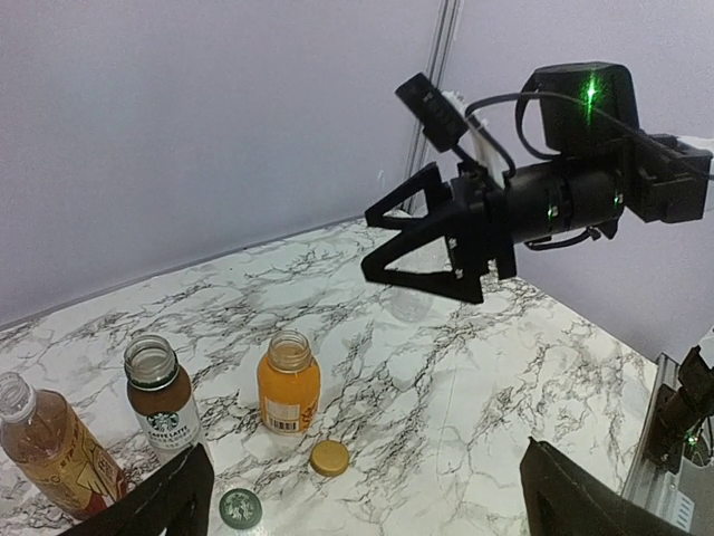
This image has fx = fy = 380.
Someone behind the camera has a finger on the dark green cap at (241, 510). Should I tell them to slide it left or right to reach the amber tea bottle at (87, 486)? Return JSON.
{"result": "left"}
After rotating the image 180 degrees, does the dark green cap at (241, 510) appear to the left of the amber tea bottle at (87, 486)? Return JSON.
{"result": "yes"}
